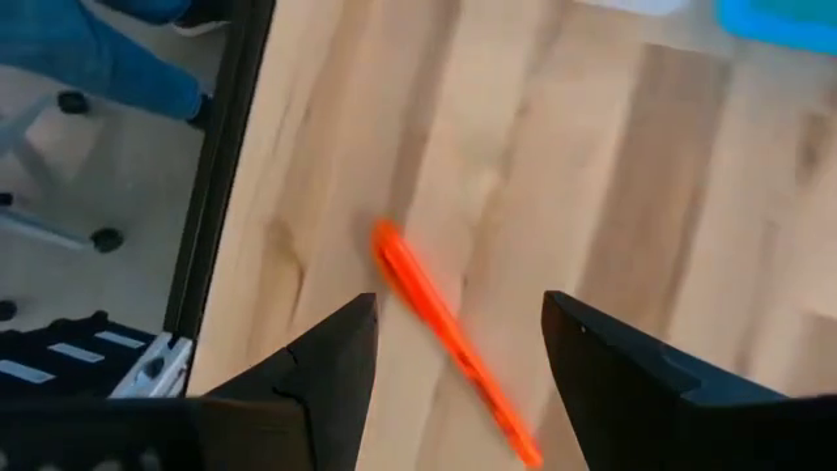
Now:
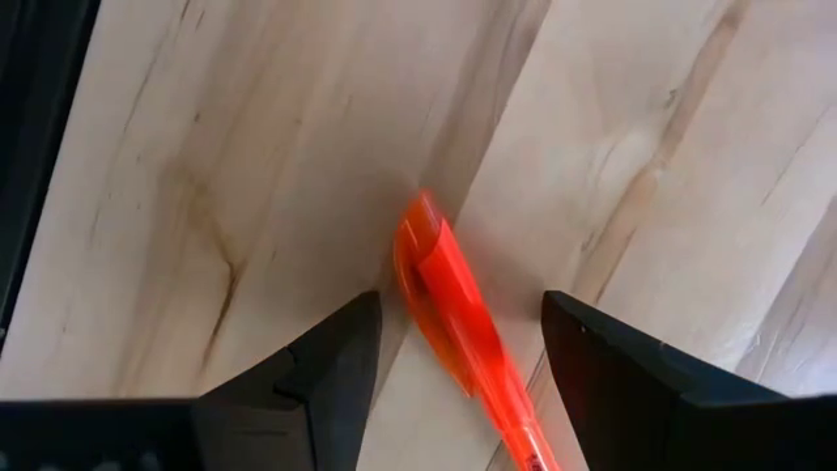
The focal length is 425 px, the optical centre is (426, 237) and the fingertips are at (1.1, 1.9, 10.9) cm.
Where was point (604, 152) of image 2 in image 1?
[472, 184]
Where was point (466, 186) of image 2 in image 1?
[411, 213]
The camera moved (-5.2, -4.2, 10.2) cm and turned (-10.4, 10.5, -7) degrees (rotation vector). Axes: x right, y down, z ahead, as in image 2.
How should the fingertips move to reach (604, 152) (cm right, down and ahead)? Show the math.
In image 1: (472, 184)
Lens distortion: small
With the camera's turn undone = (472, 184) rotated by (10.4, -10.5, 7) degrees = (405, 105)
Disparity in x = 405 - 604 = -199 px
Pixels from centre = 405 - 426 = -21 px
Depth = (focal length × move right - pixels from centre × move ahead) / disparity = (425 × (-5.2) - (-21) × 10.2) / (-199) = (-2210 - (-214.2)) / (-199) = -1995.8 / (-199) = 10.0 cm
Right of the camera = (x - centre x) × depth / focal length = (604 - 426) × 10.0 / 425 = 4.2 cm
Down from the camera = (y - centre y) × depth / focal length = (152 - 237) × 10.0 / 425 = -2.0 cm
From the fingertips = (right, down, depth) - fingertips = (4.2, -2.0, 10.0) - (1.1, 1.9, 10.9) = (3.1, -3.9, -0.9) cm
Is that point where the fingertips would close? no
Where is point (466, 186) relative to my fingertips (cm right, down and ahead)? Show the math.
In image 1: (411, 213)
Lens distortion: small
With the camera's turn undone = (411, 213) rotated by (10.4, -10.5, 7) degrees = (338, 126)
Disparity in x = 338 - 466 = -128 px
Pixels from centre = 338 - 426 = -88 px
Depth = (focal length × move right - pixels from centre × move ahead) / disparity = (425 × (-5.2) - (-88) × 10.2) / (-128) = (-2210 - (-897.6)) / (-128) = -1312.4 / (-128) = 10.3 cm
Right of the camera = (x - centre x) × depth / focal length = (466 - 426) × 10.3 / 425 = 1.0 cm
Down from the camera = (y - centre y) × depth / focal length = (186 - 237) × 10.3 / 425 = -1.2 cm
From the fingertips = (right, down, depth) - fingertips = (1.0, -1.2, 10.3) - (1.1, 1.9, 10.9) = (-0.1, -3.1, -0.6) cm
Is that point where the fingertips would close? no
